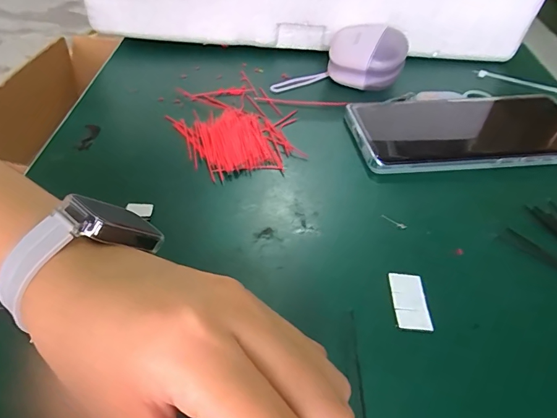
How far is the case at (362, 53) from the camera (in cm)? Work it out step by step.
Edges: (328, 55), (407, 55)
Real size: about 6.5 cm
Apparent size = 407 - 328 = 79 px
Focal length: about 410 px
Distance from the camera = focal length * real size / apparent size = 410 * 6.5 / 79 = 33.7 cm
